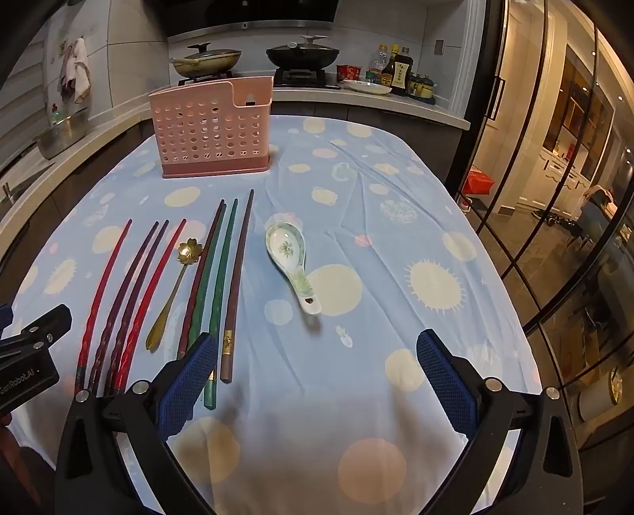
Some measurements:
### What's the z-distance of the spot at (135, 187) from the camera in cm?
Roughly 30 centimetres.

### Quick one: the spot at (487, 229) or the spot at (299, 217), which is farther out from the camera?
The spot at (487, 229).

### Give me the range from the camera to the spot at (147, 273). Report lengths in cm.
Roughly 20 centimetres.

